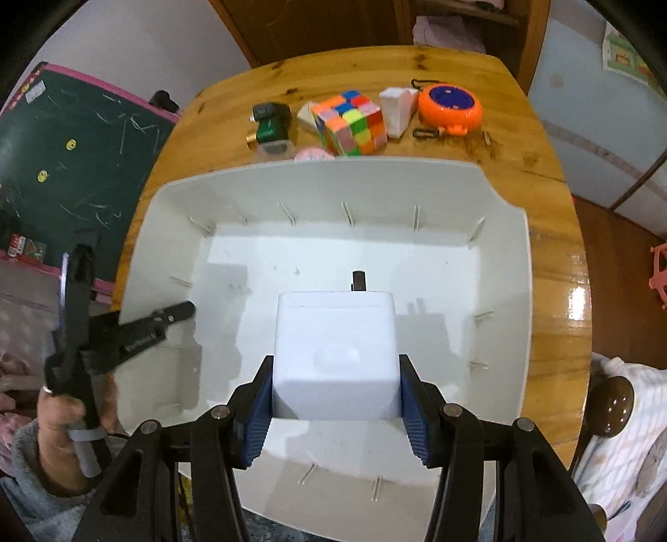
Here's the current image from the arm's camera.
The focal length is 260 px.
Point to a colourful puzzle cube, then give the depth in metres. (350, 123), 0.201 meters
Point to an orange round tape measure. (450, 106)
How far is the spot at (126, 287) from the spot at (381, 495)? 0.293 meters.
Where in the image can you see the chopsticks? I don't see the chopsticks anywhere in the frame.
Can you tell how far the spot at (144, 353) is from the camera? 0.207 meters.
